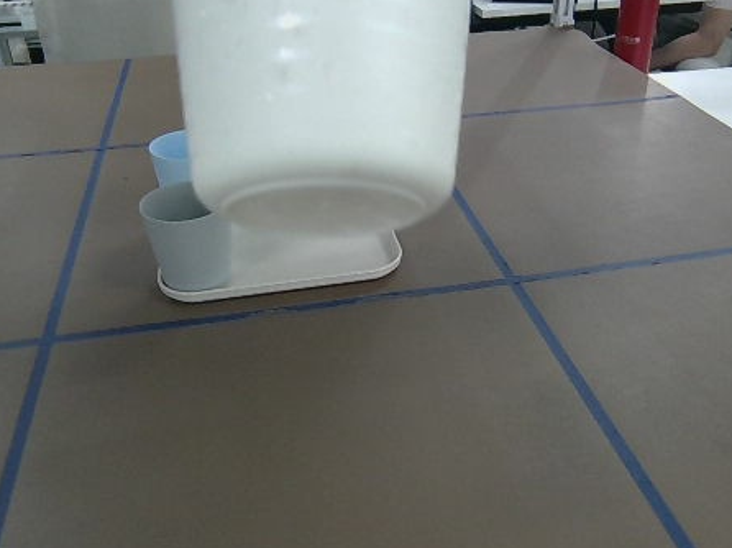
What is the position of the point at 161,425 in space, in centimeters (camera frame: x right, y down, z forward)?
(-14.3, 10.6, 54.2)

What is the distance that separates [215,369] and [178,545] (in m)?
0.16

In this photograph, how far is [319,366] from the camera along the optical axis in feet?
1.94

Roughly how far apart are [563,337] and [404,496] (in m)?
0.21

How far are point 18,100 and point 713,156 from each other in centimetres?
96.8

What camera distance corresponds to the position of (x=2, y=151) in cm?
96.9

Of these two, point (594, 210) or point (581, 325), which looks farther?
point (594, 210)

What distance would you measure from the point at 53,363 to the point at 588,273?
18.15 inches

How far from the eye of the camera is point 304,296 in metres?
0.67

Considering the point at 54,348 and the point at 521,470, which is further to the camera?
the point at 54,348

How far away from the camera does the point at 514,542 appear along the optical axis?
0.45m

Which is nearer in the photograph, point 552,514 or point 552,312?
point 552,514

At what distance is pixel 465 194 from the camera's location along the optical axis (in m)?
0.83

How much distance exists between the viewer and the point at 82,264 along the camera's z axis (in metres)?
0.73

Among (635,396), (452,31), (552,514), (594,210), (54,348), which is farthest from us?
(594,210)

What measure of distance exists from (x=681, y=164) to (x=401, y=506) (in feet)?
1.96

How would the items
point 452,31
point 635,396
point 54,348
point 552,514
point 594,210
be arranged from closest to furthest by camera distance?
1. point 452,31
2. point 552,514
3. point 635,396
4. point 54,348
5. point 594,210

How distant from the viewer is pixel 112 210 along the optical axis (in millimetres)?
824

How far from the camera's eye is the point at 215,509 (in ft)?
1.57

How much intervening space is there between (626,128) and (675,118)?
8.1 centimetres

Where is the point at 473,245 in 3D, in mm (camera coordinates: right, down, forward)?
(105, -28, 739)

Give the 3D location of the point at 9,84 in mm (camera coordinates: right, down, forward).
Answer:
(-562, -299, 1201)

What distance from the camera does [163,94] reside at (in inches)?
45.05
